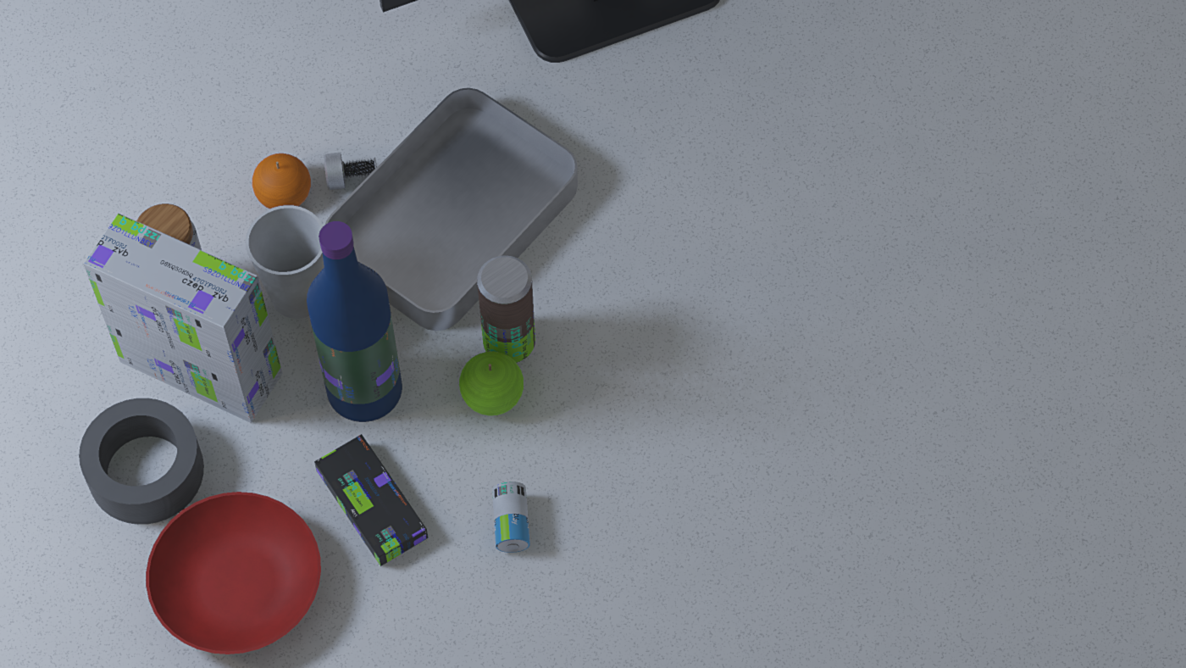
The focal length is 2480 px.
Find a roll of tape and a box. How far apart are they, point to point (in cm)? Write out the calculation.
Roll of tape: pixel (127, 429), depth ≈ 243.7 cm
Box: pixel (185, 317), depth ≈ 231.5 cm
Gap in the image plane ≈ 13.3 cm
Depth gap = 243.7 - 231.5 = 12.2 cm
Distance = √(gap in the image plane² + depth gap²) = √(13.3² + 12.2²) = 18.0 cm
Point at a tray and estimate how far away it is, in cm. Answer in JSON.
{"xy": [456, 204], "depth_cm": 258.2}
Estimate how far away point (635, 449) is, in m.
2.45
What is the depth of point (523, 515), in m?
2.39
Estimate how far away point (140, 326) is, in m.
2.39
